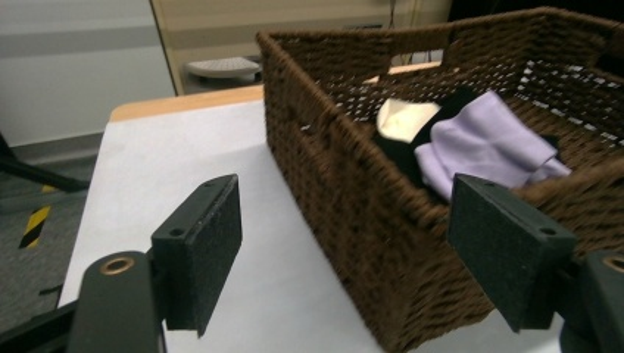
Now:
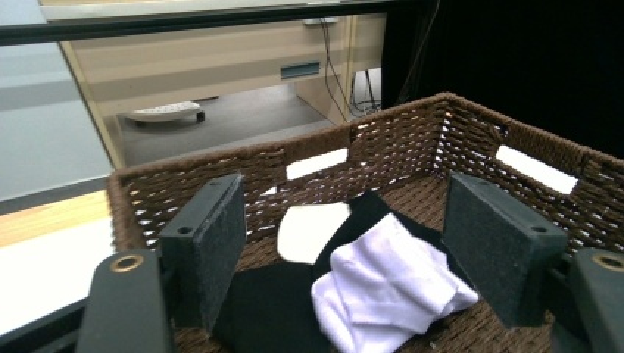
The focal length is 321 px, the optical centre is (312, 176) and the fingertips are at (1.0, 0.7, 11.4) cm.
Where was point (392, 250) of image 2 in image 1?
[496, 116]
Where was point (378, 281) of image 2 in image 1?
[479, 144]
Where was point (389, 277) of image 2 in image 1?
[490, 139]
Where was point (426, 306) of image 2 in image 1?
[524, 164]
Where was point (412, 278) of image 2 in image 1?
[515, 138]
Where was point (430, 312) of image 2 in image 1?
[527, 170]
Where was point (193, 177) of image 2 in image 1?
[317, 50]
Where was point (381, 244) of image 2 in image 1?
[485, 112]
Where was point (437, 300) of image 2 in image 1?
[537, 157]
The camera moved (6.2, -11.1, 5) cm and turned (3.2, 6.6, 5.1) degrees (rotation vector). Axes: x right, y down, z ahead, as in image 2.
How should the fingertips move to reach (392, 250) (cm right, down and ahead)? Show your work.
In image 1: (496, 116)
Lens distortion: small
With the camera's turn undone = (496, 116) rotated by (-3.2, -6.6, -5.1) degrees = (444, 124)
Disparity in y = 124 - 250 = -126 px
Pixels from centre = 124 - 176 = -52 px
Depth = (focal length × move down - pixels from centre × move ahead) / disparity = (321 × (-11.1) - (-52) × 5) / (-126) = (-3563.1 - (-260)) / (-126) = -3303.1 / (-126) = 26.2 cm
Right of the camera = (x - centre x) × depth / focal length = (392 - 312) × 26.2 / 321 = 6.5 cm
Down from the camera = (y - centre y) × depth / focal length = (250 - 176) × 26.2 / 321 = 6.0 cm
From the fingertips = (right, down, depth) - fingertips = (6.5, 6.0, 26.2) - (1.0, 0.7, 11.4) = (5.5, 5.3, 14.8) cm
Between the fingers? no
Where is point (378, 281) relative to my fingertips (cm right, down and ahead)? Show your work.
In image 1: (479, 144)
Lens distortion: small
With the camera's turn undone = (479, 144) rotated by (-3.2, -6.6, -5.1) degrees = (431, 151)
Disparity in y = 151 - 281 = -130 px
Pixels from centre = 151 - 176 = -25 px
Depth = (focal length × move down - pixels from centre × move ahead) / disparity = (321 × (-11.1) - (-25) × 5) / (-130) = (-3563.1 - (-125)) / (-130) = -3438.1 / (-130) = 26.4 cm
Right of the camera = (x - centre x) × depth / focal length = (378 - 312) × 26.4 / 321 = 5.4 cm
Down from the camera = (y - centre y) × depth / focal length = (281 - 176) × 26.4 / 321 = 8.6 cm
From the fingertips = (right, down, depth) - fingertips = (5.4, 8.6, 26.4) - (1.0, 0.7, 11.4) = (4.4, 7.9, 15.0) cm
Between the fingers? no
